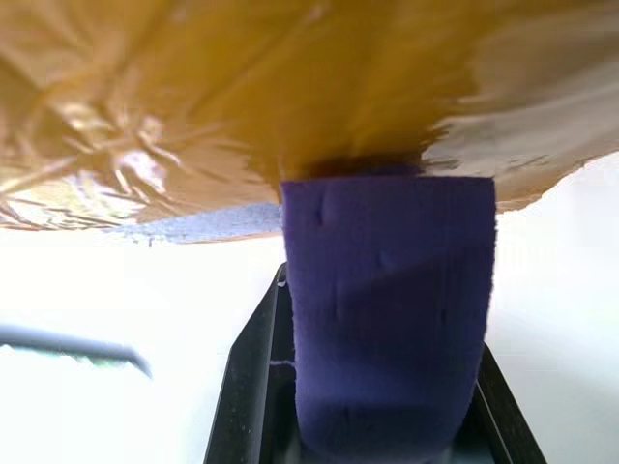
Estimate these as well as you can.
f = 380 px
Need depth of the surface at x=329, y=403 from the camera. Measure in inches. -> 2.2 inches
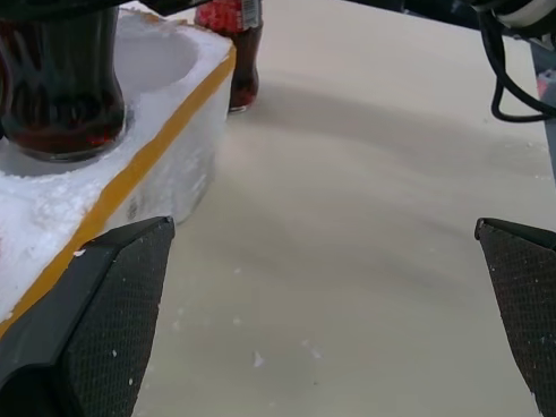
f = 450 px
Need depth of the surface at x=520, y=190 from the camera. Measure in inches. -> 14.0 inches
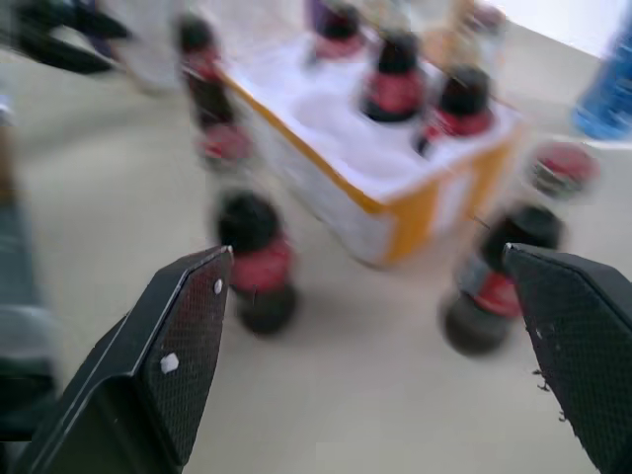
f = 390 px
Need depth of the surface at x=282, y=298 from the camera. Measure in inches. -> 11.5 inches
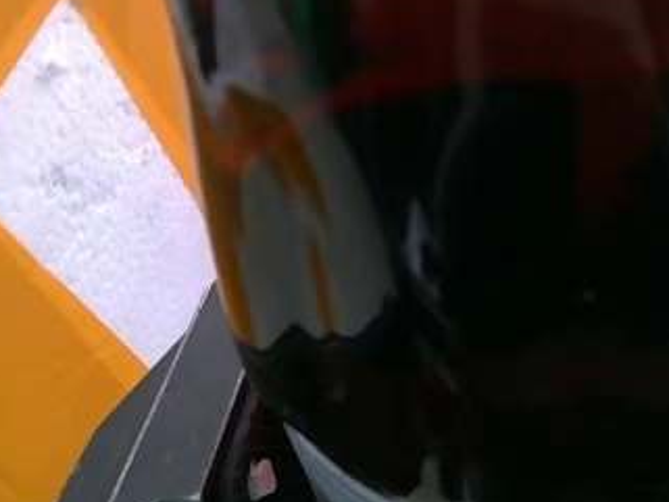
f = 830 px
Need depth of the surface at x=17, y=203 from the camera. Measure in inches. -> 4.5 inches
